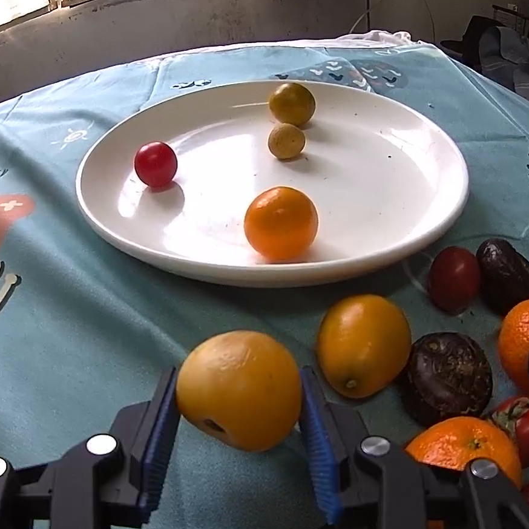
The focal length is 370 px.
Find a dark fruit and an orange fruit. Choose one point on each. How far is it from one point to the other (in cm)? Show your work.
Dark fruit: at (510, 280), depth ≈ 13.8 cm
Orange fruit: at (282, 214), depth ≈ 16.7 cm
Difference across the image ≈ 10.9 cm
Depth difference = 16.7 - 13.8 = 2.9 cm
Distance = sqrt(difference across the image^2 + depth difference^2) = sqrt(10.9^2 + 2.9^2) = 11.3 cm
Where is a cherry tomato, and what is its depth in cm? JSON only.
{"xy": [154, 163], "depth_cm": 22.9}
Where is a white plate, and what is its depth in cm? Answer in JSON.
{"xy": [386, 179], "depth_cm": 23.3}
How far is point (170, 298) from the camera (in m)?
0.177
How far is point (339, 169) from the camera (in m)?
0.244
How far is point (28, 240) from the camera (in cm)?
20.8
